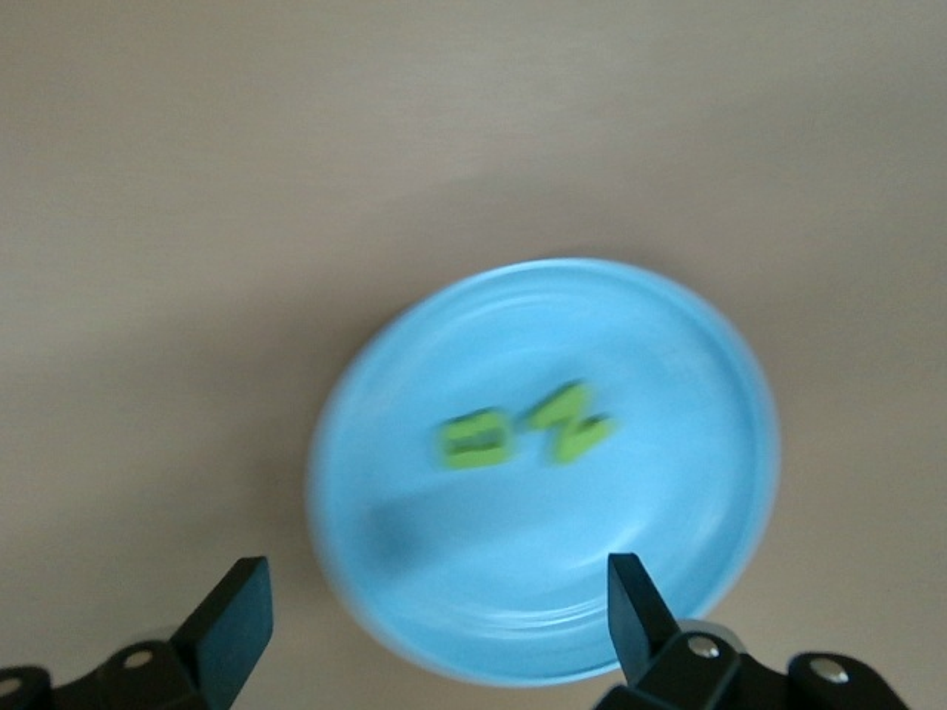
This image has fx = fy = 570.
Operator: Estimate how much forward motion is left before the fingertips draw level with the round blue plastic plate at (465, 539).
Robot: 4 in
